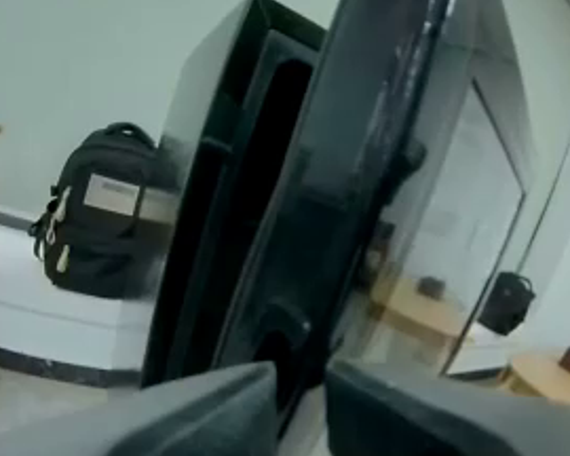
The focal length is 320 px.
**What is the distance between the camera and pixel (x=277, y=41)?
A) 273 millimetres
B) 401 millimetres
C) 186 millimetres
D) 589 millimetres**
C) 186 millimetres

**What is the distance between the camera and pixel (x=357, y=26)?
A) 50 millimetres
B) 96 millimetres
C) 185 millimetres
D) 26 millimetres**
B) 96 millimetres

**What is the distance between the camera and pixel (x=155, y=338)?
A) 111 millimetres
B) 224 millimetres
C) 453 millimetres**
B) 224 millimetres

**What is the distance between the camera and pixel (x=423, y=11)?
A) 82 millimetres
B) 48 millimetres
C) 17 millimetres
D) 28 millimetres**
A) 82 millimetres

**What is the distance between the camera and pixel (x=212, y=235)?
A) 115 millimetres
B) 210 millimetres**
B) 210 millimetres

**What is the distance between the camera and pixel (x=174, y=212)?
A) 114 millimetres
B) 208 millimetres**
B) 208 millimetres

